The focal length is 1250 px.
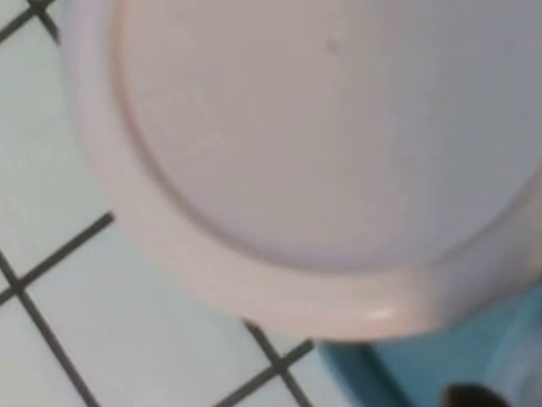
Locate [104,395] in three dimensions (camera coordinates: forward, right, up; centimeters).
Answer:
(28.1, -3.6, -4.2)

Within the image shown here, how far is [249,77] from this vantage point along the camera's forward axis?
0.122 metres

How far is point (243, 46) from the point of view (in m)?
0.122

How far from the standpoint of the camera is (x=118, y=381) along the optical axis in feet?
0.918

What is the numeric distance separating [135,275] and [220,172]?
0.160 metres

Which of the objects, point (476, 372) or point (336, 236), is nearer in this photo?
point (336, 236)

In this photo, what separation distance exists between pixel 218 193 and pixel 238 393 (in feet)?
0.510

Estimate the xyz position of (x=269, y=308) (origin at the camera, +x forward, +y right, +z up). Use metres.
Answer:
(0.122, 0.000, -0.010)

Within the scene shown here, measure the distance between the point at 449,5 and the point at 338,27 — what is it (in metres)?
0.011

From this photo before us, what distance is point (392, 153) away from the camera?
0.119 m

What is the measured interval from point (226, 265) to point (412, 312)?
0.061 ft

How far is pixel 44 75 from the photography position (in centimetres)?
28.5

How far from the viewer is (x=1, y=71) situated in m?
0.288

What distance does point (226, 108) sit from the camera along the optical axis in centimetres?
12.2

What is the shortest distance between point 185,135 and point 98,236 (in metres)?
0.162

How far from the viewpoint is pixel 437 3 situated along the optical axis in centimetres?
11.8

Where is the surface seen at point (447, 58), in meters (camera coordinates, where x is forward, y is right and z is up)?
(0.118, 0.017, 0.014)

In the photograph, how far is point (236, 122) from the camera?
4.81 inches
